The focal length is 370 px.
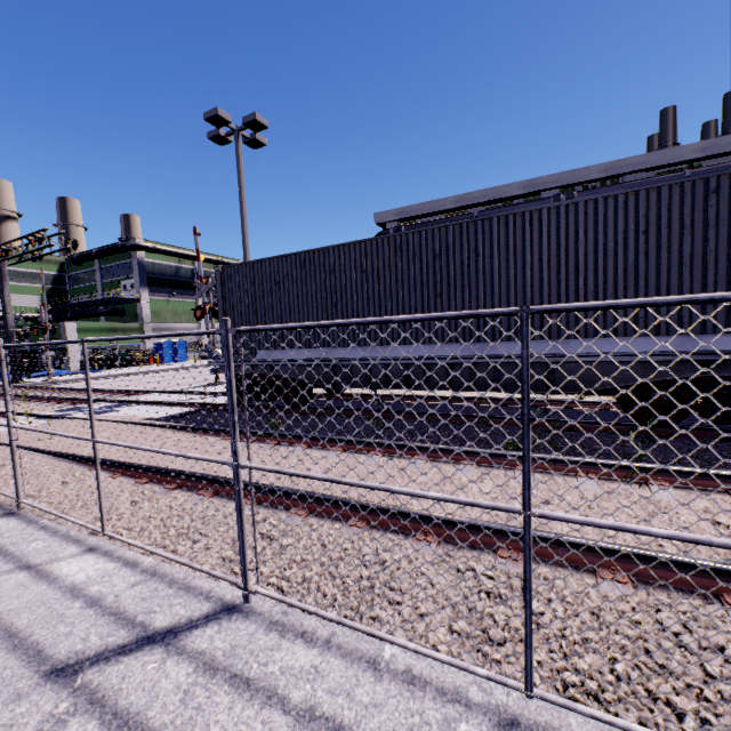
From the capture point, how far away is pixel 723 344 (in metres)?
5.43

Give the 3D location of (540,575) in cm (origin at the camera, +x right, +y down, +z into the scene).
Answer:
(136, 163, 284)

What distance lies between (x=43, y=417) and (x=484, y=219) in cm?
1324

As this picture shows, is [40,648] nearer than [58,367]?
Yes

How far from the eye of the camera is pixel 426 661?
2.35m

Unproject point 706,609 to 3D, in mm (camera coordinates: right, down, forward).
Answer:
(2265, 1620, 2428)

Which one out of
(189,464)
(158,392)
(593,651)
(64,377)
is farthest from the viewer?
(64,377)

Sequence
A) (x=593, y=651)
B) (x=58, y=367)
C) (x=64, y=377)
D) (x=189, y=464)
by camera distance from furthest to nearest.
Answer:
(x=58, y=367) > (x=64, y=377) > (x=189, y=464) > (x=593, y=651)

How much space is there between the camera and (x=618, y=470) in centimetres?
455

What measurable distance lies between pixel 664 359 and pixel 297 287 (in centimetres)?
744

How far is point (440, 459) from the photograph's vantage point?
556cm

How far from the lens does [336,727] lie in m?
1.98

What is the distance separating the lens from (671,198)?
18.6 ft

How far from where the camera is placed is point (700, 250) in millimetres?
5578

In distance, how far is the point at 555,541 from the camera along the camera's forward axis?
3.02 metres

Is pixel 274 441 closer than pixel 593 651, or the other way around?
pixel 593 651

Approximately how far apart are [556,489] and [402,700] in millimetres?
3111

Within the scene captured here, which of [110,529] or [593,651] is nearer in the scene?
[593,651]

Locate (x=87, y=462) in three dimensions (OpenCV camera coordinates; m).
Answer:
(-4.63, 1.61, 6.08)

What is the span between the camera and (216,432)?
7645 mm

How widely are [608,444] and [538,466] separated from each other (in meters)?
1.94

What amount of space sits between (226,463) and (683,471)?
5.00 m

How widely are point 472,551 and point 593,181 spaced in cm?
2386
